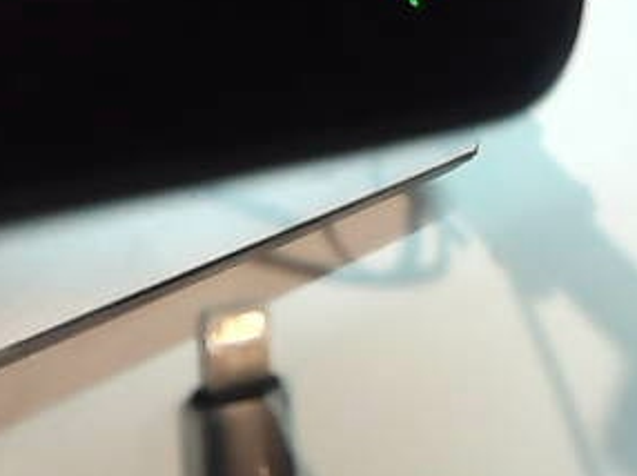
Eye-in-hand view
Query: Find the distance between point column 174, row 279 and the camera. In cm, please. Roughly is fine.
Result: 21 centimetres
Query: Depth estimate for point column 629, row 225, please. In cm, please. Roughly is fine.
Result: 33 centimetres
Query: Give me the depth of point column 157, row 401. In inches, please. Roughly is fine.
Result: 8 inches
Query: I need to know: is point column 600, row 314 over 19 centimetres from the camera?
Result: yep
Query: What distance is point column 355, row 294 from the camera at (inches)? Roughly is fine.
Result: 10 inches
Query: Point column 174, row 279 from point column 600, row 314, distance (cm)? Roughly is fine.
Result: 15 centimetres
